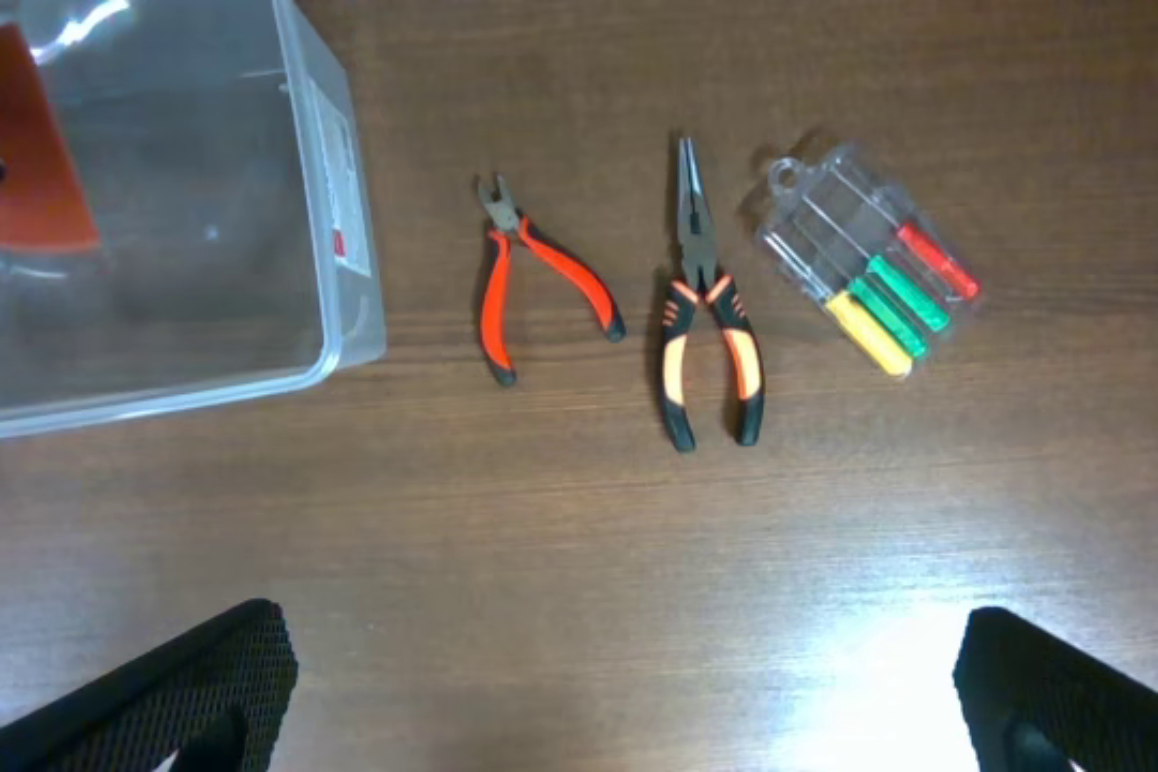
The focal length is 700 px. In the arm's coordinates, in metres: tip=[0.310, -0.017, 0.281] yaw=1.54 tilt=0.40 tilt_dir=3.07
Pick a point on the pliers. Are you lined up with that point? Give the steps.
Pliers: at (513, 226)
Where the gripper would land: (618, 434)
Error right in the image ≈ -0.056 m
Error up in the image ≈ 0.112 m
Image right, in the arm's axes = (cos(yaw), sin(yaw)) = (cos(1.54), sin(1.54)) = (0.031, 1.000)
Image up, in the arm's axes = (-sin(yaw), cos(yaw)) = (-1.000, 0.031)
Move = error right × image right + error up × image up = -0.056 × (0.031, 1.000) + 0.112 × (-1.000, 0.031) = (-0.114, -0.053) m
New position = tip + move = (0.310, -0.017) + (-0.114, -0.053) = (0.196, -0.070) m
Distance to move = √((-0.114)² + (-0.053)²) = 0.126 m
Lined up (within 0.02 m)? 0.126 ≥ 0.02, so no
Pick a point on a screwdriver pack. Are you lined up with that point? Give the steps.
Screwdriver pack: at (848, 234)
Where the gripper would land: (618, 434)
Error right in the image ≈ 0.125 m
Error up in the image ≈ 0.110 m
Image right, in the arm's axes = (cos(yaw), sin(yaw)) = (cos(1.54), sin(1.54)) = (0.031, 1.000)
Image up, in the arm's axes = (-sin(yaw), cos(yaw)) = (-1.000, 0.031)
Move = error right × image right + error up × image up = 0.125 × (0.031, 1.000) + 0.110 × (-1.000, 0.031) = (-0.106, 0.128) m
New position = tip + move = (0.310, -0.017) + (-0.106, 0.128) = (0.204, 0.111) m
Distance to move = √((-0.106)² + 0.128²) = 0.166 m
Lined up (within 0.02 m)? 0.166 ≥ 0.02, so no
